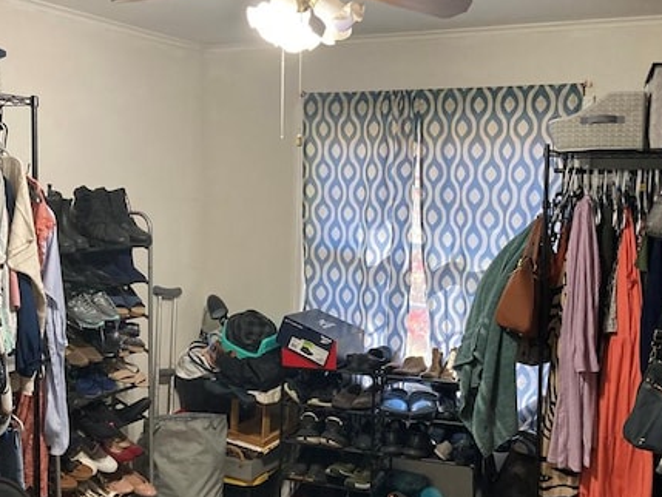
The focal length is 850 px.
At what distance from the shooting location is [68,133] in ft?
12.3

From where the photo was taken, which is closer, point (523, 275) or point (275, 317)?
point (523, 275)

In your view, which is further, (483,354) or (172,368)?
(172,368)

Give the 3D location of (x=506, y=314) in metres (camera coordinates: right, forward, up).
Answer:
(0.64, 3.06, -0.24)

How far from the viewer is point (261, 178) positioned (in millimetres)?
4452

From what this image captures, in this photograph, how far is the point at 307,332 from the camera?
3790mm

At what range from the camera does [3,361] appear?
2.62m

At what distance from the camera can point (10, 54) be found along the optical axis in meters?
3.43

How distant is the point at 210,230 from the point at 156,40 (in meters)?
1.03

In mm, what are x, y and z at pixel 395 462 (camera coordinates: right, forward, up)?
(313, 4080, -1032)

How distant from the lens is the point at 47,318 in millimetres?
2837

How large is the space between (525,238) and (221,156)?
1.92 metres

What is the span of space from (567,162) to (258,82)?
1786 mm

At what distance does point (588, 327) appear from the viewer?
2.98 meters

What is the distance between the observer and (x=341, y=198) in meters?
4.24

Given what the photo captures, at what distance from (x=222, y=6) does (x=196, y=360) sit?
5.44ft

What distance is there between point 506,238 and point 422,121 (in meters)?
0.69

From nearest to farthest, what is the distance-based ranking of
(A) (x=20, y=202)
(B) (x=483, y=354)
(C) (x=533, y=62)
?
(A) (x=20, y=202), (B) (x=483, y=354), (C) (x=533, y=62)

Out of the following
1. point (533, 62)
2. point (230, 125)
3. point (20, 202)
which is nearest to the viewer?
point (20, 202)

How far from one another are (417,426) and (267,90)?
187 cm

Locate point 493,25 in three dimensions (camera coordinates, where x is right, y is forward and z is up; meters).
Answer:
(0.73, 3.81, 1.00)

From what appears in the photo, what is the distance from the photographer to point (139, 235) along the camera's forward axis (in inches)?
140

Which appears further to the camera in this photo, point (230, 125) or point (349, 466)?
point (230, 125)
